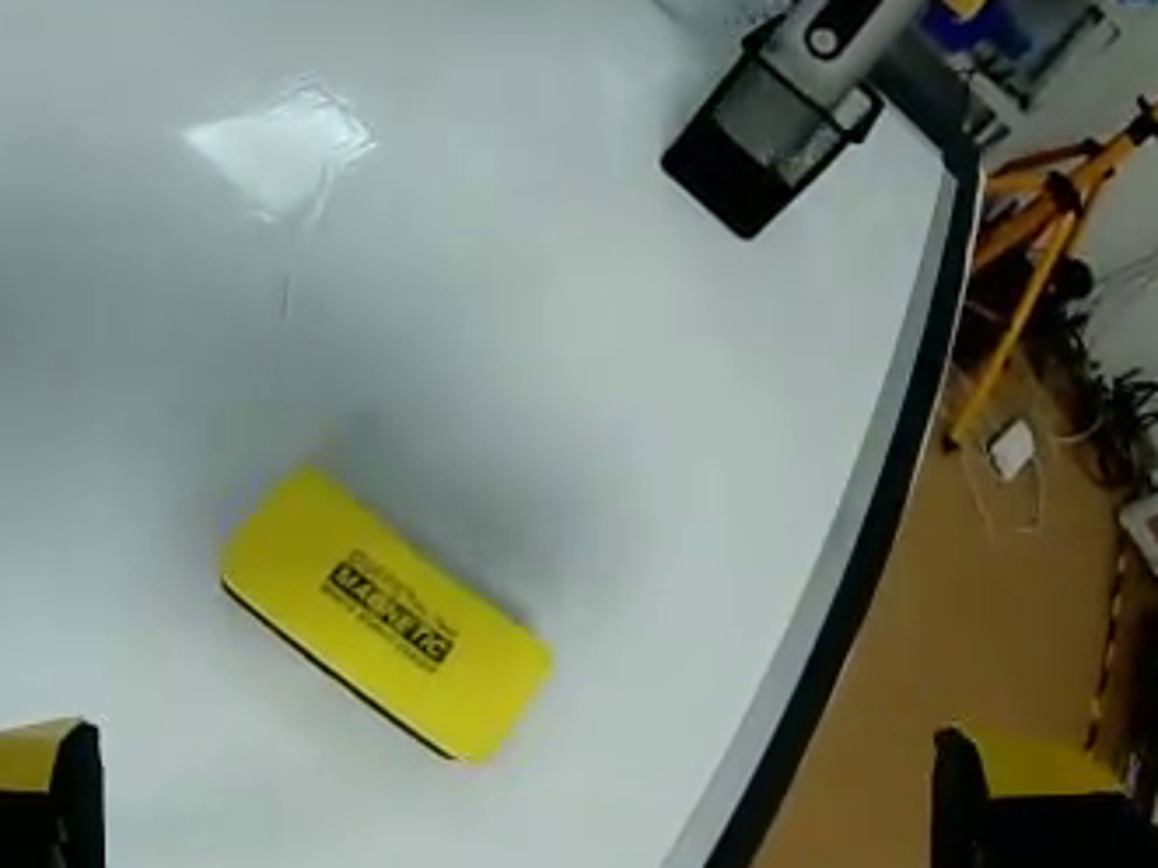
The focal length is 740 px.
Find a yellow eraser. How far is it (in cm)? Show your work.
Position in the image: (435, 656)
Opposite edges: (253, 516), (516, 719)
Size in the image = √((516 − 253)² + (719 − 516)²) = 332 px
True size ≈ 10.8 cm
Distance from the camera = focal length × true size / size in the image = 740 × 10.8 / 332 = 24.1 cm
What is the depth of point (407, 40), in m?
0.380
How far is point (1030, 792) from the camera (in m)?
0.065
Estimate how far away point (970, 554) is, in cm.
148.8
